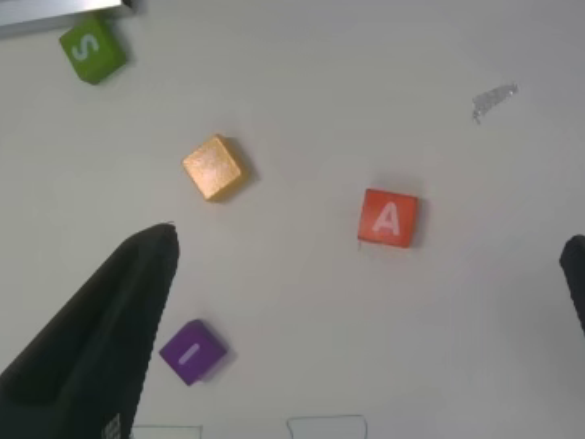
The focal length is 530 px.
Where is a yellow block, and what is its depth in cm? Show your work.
Pixel: (215, 170)
Opposite edges: (200, 147), (229, 191)
Size in the image = √((229 − 200)² + (191 − 147)²) = 53 px
Real size ≈ 3.2 cm
Depth = focal length × real size ÷ size in the image = 530 × 3.2 ÷ 53 = 32.0 cm
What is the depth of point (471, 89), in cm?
30.3
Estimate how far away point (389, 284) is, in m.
0.318
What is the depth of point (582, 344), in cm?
30.1
